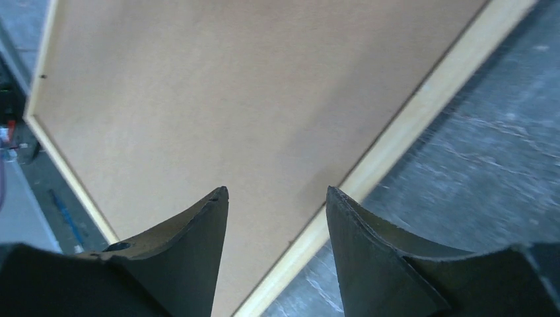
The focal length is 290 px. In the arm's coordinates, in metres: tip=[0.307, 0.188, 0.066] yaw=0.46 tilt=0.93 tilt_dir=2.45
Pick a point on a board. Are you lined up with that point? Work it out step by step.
Board: at (199, 95)
Going straight down, the gripper lands at: (310, 181)
Offset right in the image ≈ -0.100 m
Offset up in the image ≈ 0.064 m
Image right, in the arm's axes = (cos(yaw), sin(yaw)) = (cos(0.46), sin(0.46)) = (0.896, 0.444)
Image up, in the arm's axes = (-sin(yaw), cos(yaw)) = (-0.444, 0.896)
Move = offset right × image right + offset up × image up = -0.100 × (0.896, 0.444) + 0.064 × (-0.444, 0.896) = (-0.118, 0.013) m
Target = tip + move = (0.307, 0.188) + (-0.118, 0.013) = (0.189, 0.201) m
Distance to move = √((-0.118)² + 0.013²) = 0.119 m
Lined up (within 0.02 m)? 0.119 ≥ 0.02, so no
